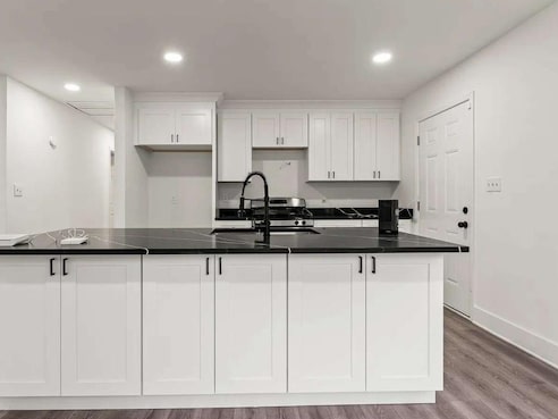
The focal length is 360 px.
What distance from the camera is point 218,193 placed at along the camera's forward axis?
5169 millimetres

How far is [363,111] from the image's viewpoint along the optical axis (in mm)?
5015

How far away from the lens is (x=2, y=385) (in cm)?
186

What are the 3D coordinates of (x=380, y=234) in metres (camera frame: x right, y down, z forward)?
(0.67, 0.16, 2.45)

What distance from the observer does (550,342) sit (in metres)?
2.68

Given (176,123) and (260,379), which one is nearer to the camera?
(260,379)

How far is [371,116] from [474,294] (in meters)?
2.61

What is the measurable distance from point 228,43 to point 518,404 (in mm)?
3225

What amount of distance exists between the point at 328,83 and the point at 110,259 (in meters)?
3.24

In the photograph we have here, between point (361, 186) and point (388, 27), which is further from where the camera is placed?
point (361, 186)

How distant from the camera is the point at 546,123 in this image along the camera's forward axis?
8.91ft

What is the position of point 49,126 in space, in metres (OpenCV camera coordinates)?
(-3.03, -1.09, 4.53)

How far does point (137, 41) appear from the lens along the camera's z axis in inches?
117

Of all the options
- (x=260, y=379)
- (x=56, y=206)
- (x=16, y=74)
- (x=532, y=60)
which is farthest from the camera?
(x=56, y=206)

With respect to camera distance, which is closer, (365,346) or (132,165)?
(365,346)

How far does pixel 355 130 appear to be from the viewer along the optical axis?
502 cm

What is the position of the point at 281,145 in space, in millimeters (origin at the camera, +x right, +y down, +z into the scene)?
(29, -870, 4934)

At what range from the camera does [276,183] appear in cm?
533

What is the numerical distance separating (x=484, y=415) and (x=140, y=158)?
4.36 m

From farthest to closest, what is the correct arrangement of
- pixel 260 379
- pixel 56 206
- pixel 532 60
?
pixel 56 206
pixel 532 60
pixel 260 379

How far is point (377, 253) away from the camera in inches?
79.6

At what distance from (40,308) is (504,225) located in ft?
11.2

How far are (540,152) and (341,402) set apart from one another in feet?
7.40
